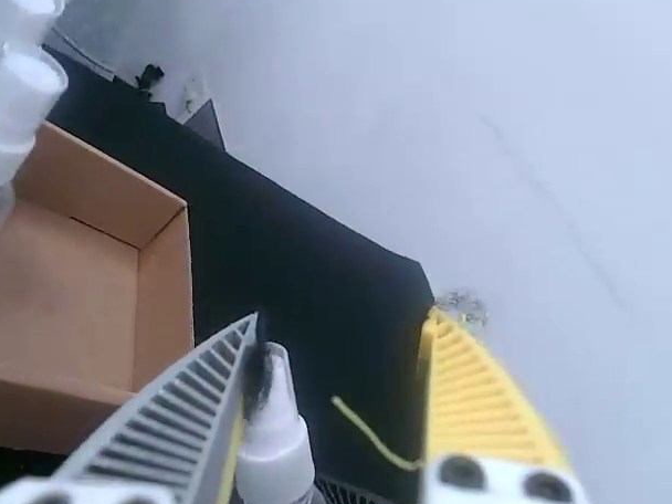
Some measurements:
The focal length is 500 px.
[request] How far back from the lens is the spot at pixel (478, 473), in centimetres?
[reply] 8.4 centimetres.
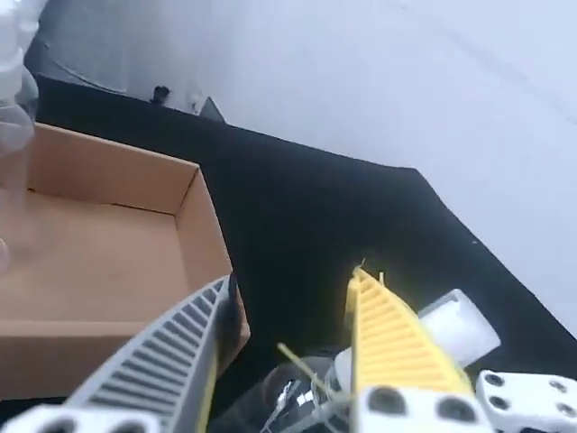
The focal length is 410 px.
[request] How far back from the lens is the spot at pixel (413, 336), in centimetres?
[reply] 9.6 centimetres.
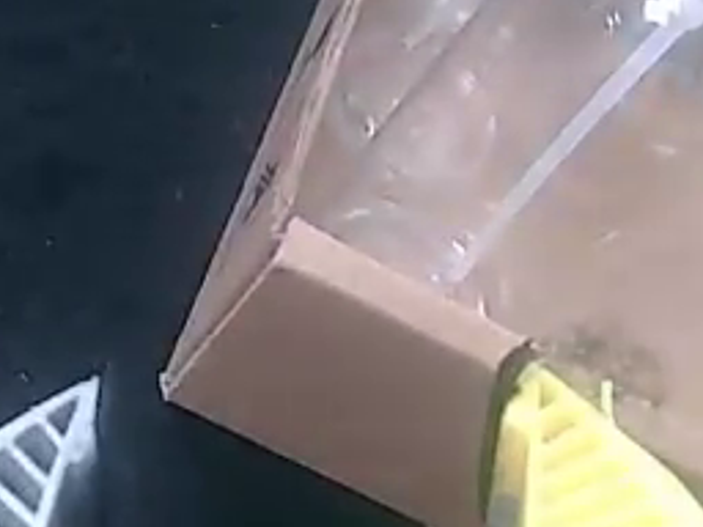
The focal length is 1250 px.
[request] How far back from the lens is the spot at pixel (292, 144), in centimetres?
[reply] 17.9 centimetres.
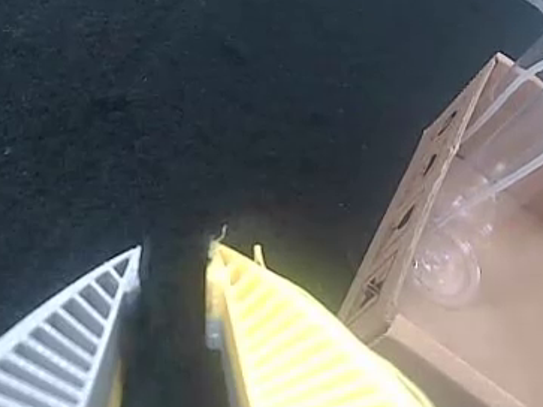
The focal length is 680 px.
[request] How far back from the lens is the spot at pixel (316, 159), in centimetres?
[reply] 29.1 centimetres.
